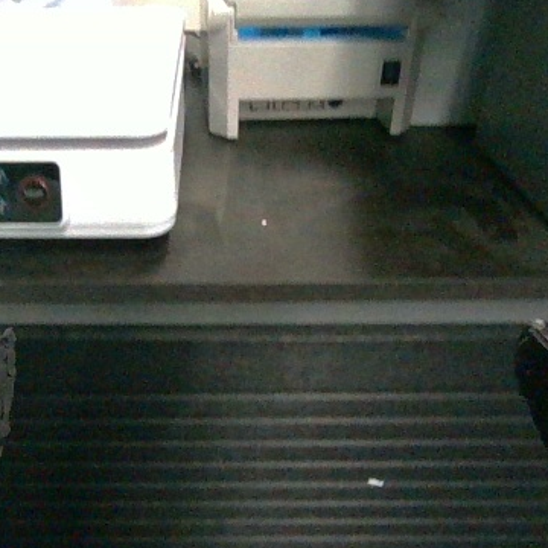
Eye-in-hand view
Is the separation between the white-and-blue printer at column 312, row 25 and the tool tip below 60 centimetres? yes
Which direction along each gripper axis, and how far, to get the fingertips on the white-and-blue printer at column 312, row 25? right 7.1 centimetres, down 4.3 centimetres, forward 41.5 centimetres
